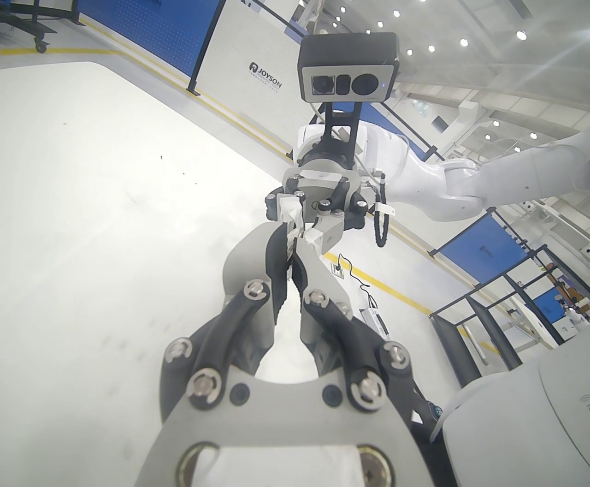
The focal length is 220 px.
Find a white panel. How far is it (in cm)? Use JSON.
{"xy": [265, 78], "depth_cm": 240.6}
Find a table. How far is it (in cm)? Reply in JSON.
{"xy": [91, 184], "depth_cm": 25.8}
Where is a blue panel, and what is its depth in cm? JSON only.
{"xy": [483, 250], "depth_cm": 353.7}
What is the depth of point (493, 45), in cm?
330.6
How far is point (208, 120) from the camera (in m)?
2.327
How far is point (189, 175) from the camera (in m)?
0.387
